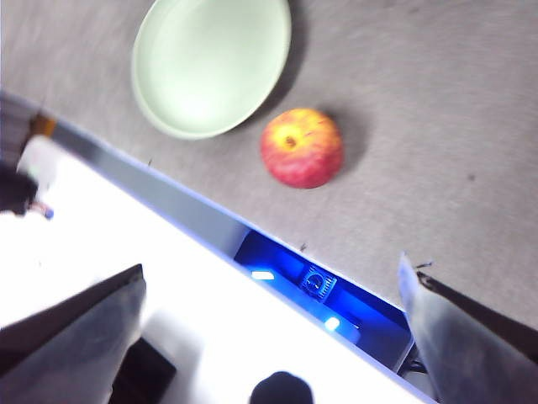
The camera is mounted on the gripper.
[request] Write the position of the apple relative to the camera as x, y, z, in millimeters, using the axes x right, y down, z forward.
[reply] [22, -50, 319]
